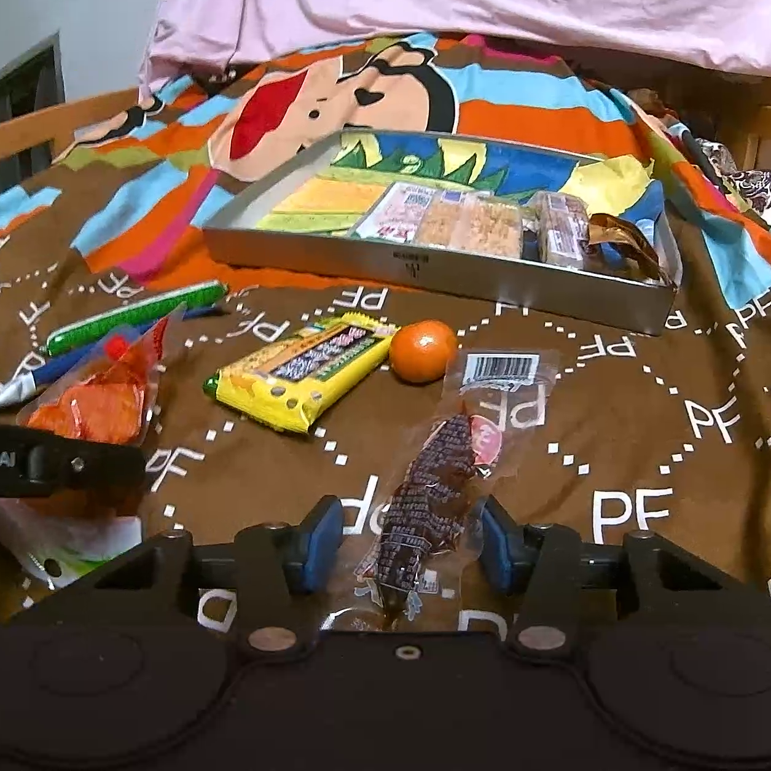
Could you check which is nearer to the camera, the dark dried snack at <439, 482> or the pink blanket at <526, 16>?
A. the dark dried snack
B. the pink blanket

A. the dark dried snack

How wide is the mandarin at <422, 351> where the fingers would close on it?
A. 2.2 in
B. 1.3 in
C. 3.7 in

B. 1.3 in

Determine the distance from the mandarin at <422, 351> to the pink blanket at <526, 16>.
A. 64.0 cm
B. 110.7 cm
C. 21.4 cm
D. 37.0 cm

A. 64.0 cm

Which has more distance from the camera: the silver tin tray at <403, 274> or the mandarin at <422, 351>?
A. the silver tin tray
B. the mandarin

A. the silver tin tray

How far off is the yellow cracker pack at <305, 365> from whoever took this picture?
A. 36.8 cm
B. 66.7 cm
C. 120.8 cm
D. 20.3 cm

D. 20.3 cm

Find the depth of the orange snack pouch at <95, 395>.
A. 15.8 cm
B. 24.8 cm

A. 15.8 cm

